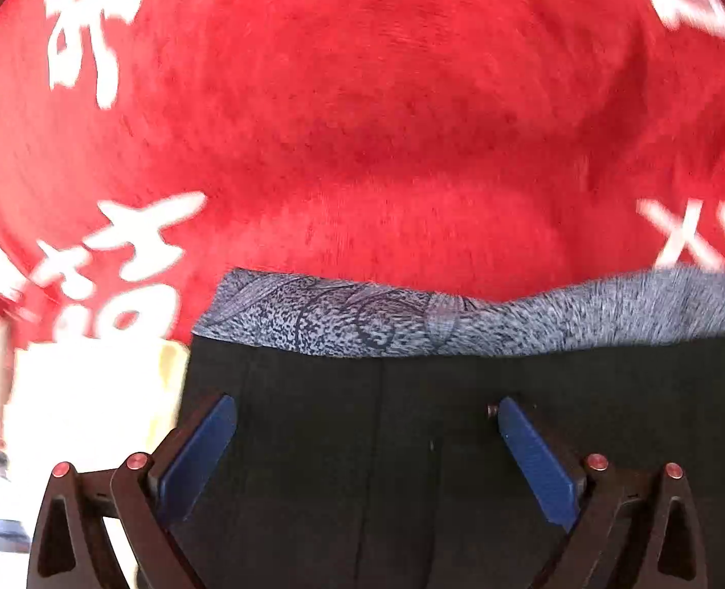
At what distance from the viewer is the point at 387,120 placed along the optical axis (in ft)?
0.433

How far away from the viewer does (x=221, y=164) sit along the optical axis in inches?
6.29

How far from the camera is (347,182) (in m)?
0.167

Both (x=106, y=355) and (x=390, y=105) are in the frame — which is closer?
(x=390, y=105)

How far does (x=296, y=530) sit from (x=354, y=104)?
178mm

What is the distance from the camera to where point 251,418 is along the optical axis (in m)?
0.111

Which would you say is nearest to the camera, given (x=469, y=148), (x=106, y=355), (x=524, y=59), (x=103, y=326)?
(x=524, y=59)

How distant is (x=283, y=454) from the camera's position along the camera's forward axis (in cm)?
10.2

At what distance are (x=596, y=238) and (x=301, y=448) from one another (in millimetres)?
185

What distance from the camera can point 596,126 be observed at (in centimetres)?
10.6

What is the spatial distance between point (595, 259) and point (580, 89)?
0.304 ft

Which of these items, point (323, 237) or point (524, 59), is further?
point (323, 237)

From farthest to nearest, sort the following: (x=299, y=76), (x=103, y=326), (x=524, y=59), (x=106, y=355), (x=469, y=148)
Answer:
(x=103, y=326), (x=106, y=355), (x=469, y=148), (x=299, y=76), (x=524, y=59)

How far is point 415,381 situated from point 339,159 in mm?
116

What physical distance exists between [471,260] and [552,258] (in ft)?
0.155

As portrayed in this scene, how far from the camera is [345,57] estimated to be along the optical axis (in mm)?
106

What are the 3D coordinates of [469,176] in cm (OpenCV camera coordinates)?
(5.7, -6.3, 15.1)

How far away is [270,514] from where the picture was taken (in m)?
0.090

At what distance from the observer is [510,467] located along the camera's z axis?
0.087m

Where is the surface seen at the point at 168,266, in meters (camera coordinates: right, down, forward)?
(-0.153, -0.023, 0.213)

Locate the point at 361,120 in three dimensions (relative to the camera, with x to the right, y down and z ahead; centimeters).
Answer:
(-0.1, -8.3, 13.3)

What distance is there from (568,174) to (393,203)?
10.2cm

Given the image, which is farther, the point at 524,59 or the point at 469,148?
the point at 469,148
